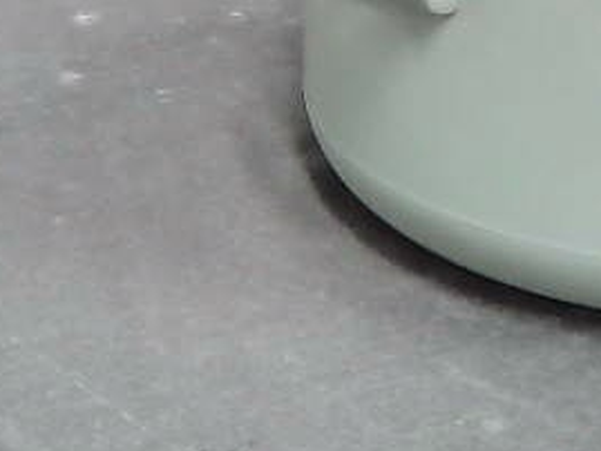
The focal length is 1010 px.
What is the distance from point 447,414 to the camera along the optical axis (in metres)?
0.289

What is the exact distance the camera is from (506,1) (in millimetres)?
262

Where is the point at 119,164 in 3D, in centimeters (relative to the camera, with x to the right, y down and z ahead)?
(-7.5, -2.6, 41.6)

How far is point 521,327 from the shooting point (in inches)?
12.58

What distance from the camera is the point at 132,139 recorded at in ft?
1.425

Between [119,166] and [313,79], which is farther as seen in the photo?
[119,166]

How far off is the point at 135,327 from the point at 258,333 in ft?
0.133

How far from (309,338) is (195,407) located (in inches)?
1.80

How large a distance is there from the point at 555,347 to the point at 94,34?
0.319 meters

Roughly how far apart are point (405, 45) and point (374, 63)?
15 millimetres

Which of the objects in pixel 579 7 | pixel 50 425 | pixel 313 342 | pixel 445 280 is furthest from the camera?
pixel 445 280

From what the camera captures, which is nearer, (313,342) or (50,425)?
(50,425)

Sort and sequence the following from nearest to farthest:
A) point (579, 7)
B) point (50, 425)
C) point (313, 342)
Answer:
1. point (579, 7)
2. point (50, 425)
3. point (313, 342)

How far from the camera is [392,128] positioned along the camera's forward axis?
0.306 metres

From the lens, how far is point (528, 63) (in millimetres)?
266

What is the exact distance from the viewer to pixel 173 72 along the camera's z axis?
19.20 inches

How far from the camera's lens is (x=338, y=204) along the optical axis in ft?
1.260

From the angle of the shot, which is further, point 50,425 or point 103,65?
point 103,65

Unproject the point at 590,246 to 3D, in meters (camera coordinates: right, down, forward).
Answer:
(0.078, 0.006, 0.284)

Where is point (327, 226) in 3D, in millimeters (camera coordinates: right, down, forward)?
(10, 0, 371)

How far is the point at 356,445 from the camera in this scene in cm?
28.0

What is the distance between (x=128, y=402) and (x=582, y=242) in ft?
0.448

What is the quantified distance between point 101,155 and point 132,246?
7.4 cm
